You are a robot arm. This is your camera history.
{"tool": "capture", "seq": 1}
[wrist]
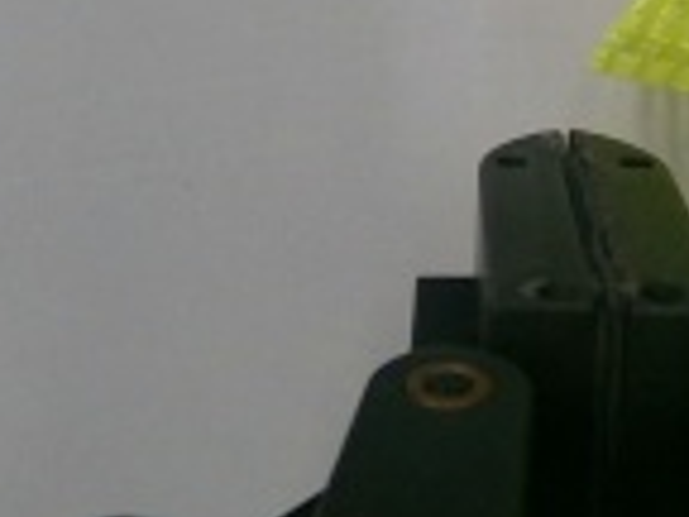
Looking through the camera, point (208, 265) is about 6 in away.
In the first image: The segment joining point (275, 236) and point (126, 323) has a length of 1 in.
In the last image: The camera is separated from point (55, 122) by 6 in.
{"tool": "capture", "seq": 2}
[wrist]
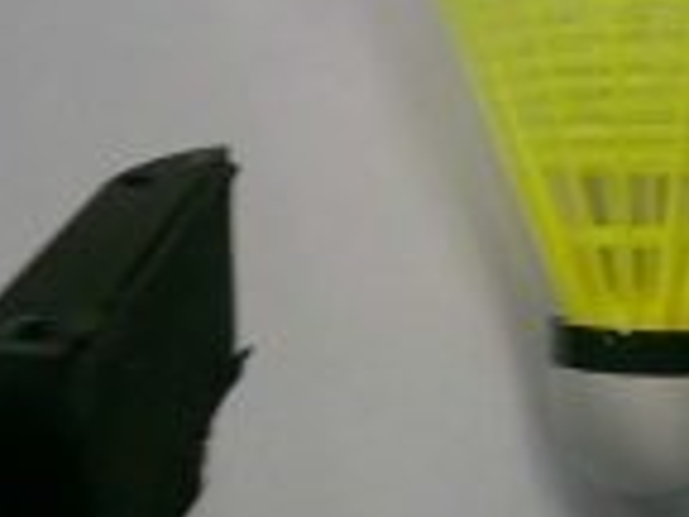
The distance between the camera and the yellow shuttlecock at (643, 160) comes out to 5 in.
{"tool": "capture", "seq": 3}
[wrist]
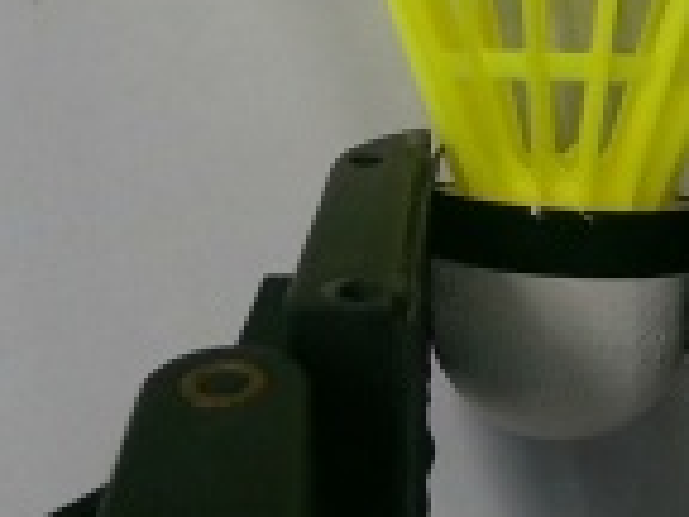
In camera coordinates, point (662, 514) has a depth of 5 in.
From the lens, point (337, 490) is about 3 in away.
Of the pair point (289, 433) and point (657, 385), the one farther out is point (657, 385).
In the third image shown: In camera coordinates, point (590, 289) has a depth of 3 in.
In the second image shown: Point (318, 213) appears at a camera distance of 7 in.
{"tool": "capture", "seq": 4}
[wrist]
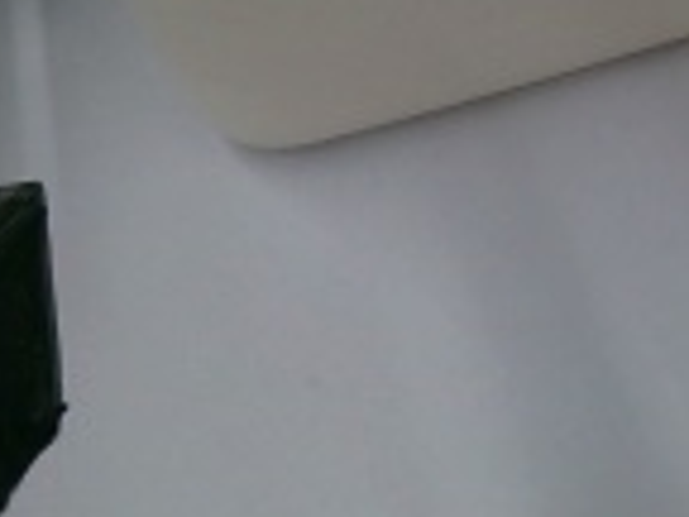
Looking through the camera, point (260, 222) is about 12 in away.
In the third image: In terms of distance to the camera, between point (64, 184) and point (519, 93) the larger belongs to point (64, 184).
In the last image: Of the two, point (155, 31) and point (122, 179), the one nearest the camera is point (155, 31).
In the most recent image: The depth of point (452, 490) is 10 in.
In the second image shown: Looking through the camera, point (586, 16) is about 5 in away.
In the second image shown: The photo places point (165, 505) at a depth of 3 in.
